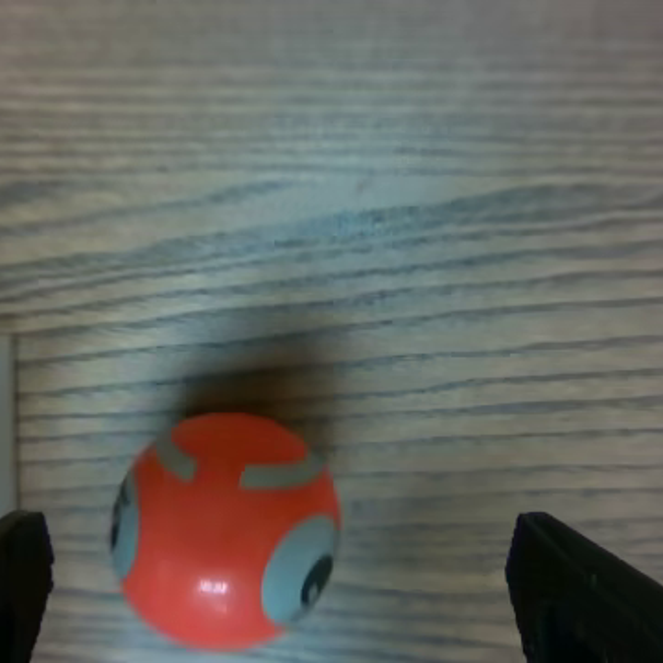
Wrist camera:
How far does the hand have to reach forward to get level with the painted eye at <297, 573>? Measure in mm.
26

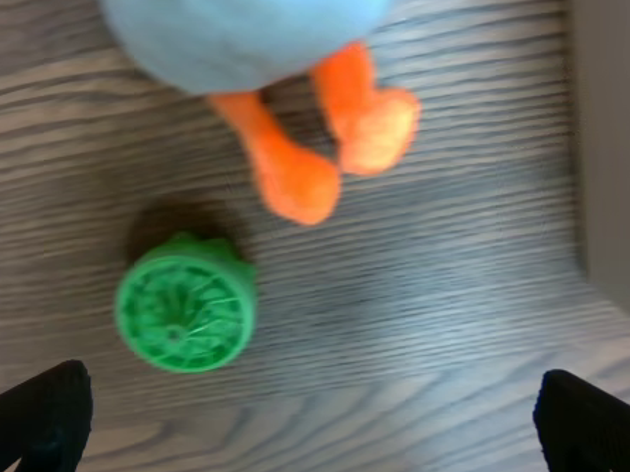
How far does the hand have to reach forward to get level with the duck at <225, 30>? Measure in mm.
36

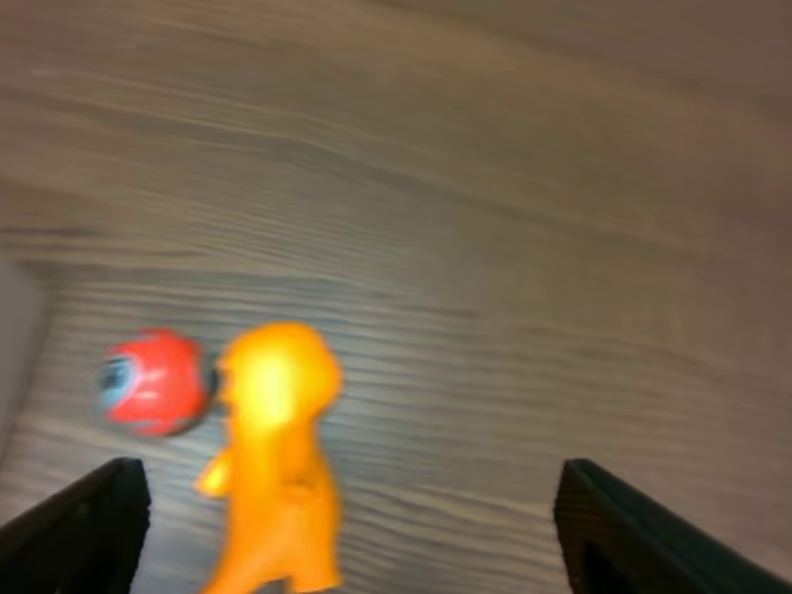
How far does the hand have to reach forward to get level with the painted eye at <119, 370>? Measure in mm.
162

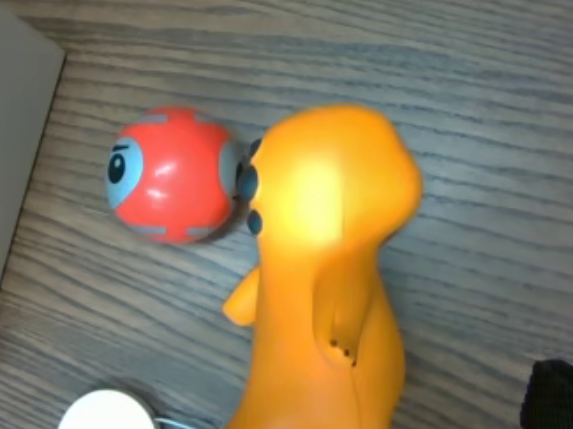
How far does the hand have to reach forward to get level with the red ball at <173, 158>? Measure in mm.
137

